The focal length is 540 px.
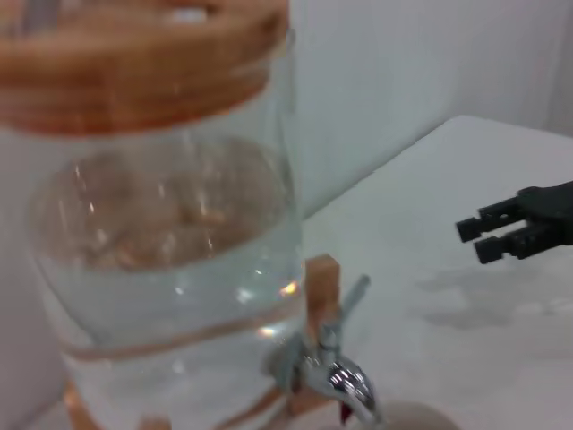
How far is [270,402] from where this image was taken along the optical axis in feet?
1.051

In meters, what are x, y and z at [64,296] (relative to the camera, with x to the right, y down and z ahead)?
(-0.106, 0.038, 0.270)

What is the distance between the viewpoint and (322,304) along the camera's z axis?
0.359m

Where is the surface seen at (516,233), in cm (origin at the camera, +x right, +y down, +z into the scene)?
(17.4, 1.2, 40.6)

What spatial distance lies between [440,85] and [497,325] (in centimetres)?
37.7

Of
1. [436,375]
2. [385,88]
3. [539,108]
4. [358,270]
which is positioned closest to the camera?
[436,375]

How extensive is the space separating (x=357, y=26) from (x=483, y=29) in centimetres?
30.2

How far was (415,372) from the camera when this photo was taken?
17.80 inches

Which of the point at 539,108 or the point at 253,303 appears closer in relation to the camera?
the point at 253,303

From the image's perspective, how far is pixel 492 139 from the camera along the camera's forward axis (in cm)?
80.9

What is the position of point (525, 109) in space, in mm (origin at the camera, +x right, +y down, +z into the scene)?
(453, -199, 1016)

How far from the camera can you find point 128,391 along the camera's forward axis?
28.9 cm

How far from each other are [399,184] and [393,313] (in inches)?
9.34

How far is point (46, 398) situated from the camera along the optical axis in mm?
442

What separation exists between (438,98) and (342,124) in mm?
211

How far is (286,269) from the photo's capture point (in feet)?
0.979

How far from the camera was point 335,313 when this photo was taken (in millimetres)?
357

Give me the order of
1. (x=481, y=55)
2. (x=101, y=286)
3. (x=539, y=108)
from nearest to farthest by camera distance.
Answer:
(x=101, y=286)
(x=481, y=55)
(x=539, y=108)

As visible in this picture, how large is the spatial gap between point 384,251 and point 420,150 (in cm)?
25.1

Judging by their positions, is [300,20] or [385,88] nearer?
[300,20]

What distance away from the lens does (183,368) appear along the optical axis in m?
0.286

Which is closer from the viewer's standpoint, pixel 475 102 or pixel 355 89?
pixel 355 89

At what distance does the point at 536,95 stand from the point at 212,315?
950 mm
